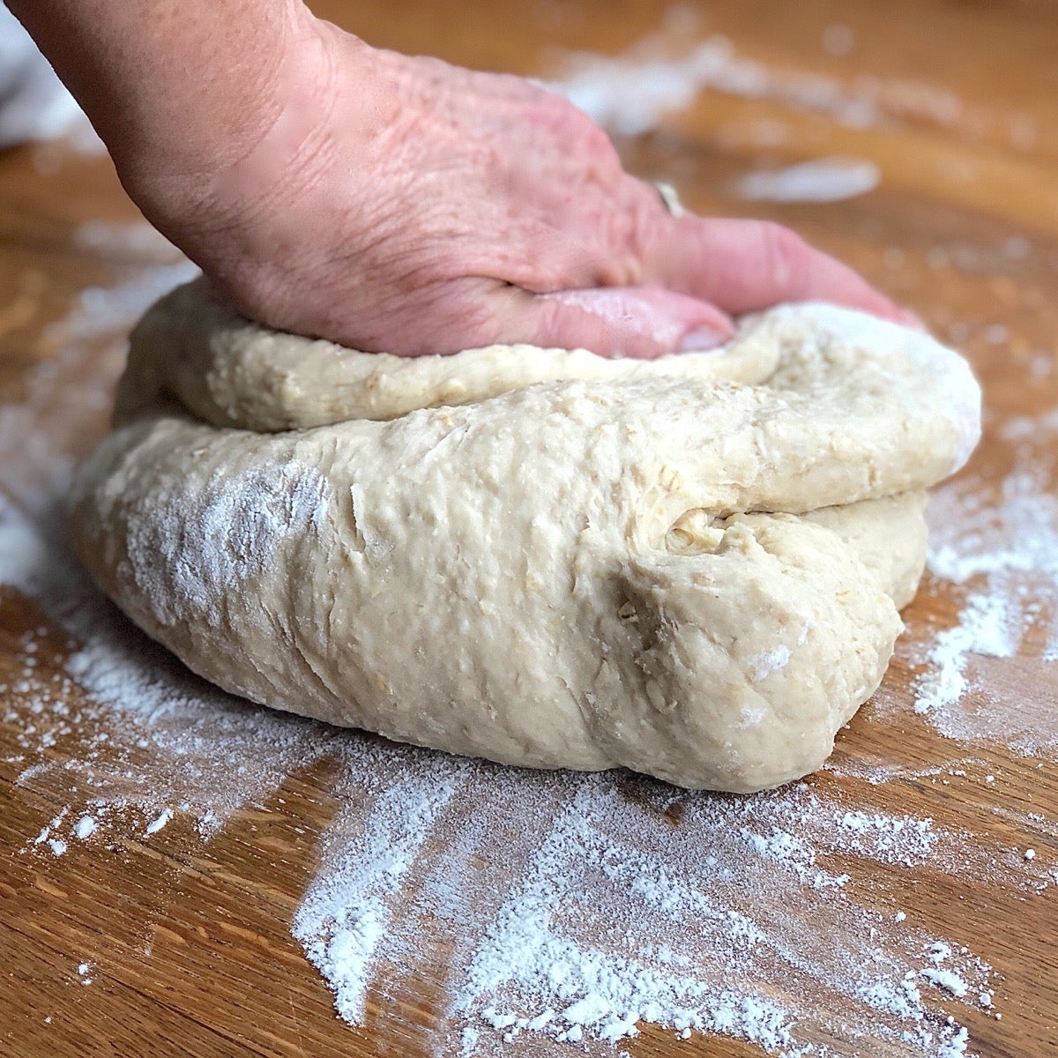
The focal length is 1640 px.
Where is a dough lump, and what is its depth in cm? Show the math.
Location: (534, 533)
Opposite edges: (70, 514), (921, 546)
Apparent size = sqrt((921 - 70)**2 + (546 - 514)**2) = 852 px
Physical size ~ 22.0 cm
Distance from the camera = focal length * physical size / apparent size = 1640 * 22.0 / 852 = 42.3 cm
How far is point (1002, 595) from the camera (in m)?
0.490
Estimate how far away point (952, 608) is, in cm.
48.5
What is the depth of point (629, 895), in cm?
41.4
